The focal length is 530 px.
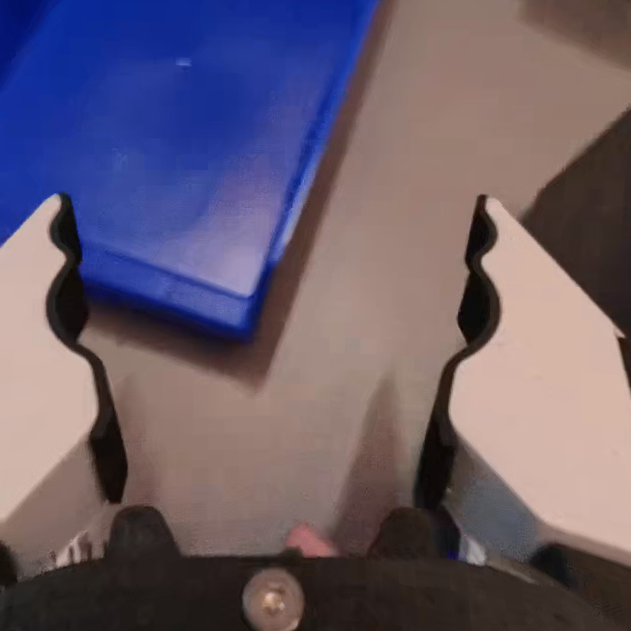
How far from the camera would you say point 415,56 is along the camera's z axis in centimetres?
30.5

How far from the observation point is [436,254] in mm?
278

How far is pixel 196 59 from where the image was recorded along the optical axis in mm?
288

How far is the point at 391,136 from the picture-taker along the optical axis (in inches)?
11.47

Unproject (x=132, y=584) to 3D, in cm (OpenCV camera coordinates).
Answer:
(-1.8, 2.5, 5.4)

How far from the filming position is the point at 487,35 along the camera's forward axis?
0.31 metres

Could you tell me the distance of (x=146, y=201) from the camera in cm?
26.7

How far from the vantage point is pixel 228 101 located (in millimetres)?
284

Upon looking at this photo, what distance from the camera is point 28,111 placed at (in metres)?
0.27

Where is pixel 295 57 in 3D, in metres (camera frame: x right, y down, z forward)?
(-0.012, -0.156, 0.295)

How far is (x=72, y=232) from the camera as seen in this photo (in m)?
0.12

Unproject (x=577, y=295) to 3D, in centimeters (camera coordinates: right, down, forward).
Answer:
(4.6, -0.5, 9.9)
